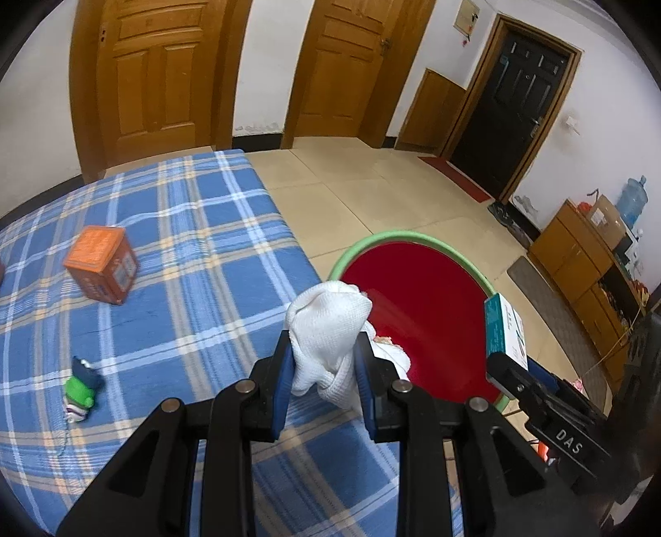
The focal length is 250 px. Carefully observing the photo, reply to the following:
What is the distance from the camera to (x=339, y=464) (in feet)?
0.413

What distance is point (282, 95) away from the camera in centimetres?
127.4

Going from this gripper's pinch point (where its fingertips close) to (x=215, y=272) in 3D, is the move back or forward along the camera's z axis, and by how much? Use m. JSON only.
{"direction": "forward", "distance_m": 0.064}

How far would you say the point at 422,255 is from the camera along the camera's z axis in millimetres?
324

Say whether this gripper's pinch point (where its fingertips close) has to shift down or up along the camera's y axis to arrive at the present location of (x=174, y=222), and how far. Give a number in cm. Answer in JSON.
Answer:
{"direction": "up", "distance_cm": 8.5}

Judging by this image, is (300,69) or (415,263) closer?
(415,263)

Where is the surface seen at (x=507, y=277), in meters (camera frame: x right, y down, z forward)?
(1.110, 0.024, 1.287)

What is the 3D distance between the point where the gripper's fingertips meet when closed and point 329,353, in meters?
0.026

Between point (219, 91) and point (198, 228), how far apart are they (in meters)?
1.451

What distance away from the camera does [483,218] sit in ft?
5.646

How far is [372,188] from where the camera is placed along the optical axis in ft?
4.972

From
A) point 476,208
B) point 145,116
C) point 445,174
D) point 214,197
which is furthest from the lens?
point 445,174

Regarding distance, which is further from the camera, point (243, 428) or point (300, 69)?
point (300, 69)

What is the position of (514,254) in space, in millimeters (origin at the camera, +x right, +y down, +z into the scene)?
(1388, -140, 1510)

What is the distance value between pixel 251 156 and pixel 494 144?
2.322m

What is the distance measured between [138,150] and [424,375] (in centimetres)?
185.9

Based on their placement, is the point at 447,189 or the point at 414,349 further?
the point at 447,189

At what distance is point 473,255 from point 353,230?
0.760m

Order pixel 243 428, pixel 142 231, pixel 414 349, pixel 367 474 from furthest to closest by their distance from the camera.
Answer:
pixel 414 349
pixel 142 231
pixel 367 474
pixel 243 428

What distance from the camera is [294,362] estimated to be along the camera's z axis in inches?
4.25

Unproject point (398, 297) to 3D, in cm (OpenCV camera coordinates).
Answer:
(11.0, 3.7, 38.4)

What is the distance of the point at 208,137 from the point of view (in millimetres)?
1409

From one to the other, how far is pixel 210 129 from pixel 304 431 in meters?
1.804

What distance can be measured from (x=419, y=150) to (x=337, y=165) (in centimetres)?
128.5

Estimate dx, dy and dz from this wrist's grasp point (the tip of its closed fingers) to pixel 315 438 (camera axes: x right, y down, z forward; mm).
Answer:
(-7, 69, 4)

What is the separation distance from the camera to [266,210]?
25.5 centimetres

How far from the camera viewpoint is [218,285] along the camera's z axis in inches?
7.37
